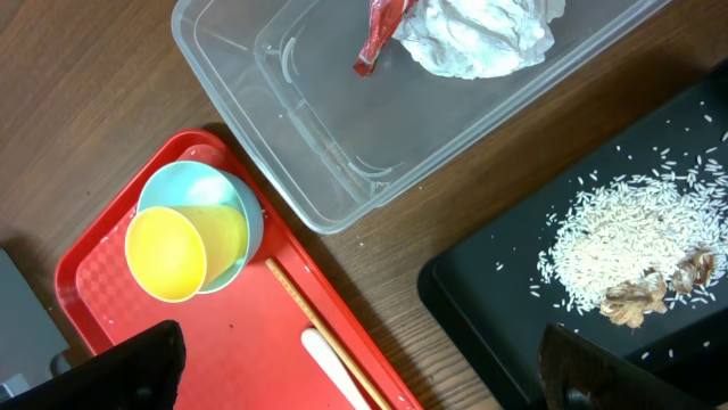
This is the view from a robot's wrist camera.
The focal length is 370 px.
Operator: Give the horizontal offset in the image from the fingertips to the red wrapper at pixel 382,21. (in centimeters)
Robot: 1.5 cm to the right
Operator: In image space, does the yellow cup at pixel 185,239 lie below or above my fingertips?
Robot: Above
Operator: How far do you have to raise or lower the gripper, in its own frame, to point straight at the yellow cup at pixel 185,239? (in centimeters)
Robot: 7.7 cm down
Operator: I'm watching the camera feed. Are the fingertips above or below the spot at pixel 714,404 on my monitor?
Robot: Above
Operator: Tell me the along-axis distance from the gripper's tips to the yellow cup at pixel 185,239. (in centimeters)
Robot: Around 18.4 cm
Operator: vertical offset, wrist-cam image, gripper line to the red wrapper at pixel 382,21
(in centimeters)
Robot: 8.2 cm up
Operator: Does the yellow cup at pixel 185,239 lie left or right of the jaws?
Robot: Left
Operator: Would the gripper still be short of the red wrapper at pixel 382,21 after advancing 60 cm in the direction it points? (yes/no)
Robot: No
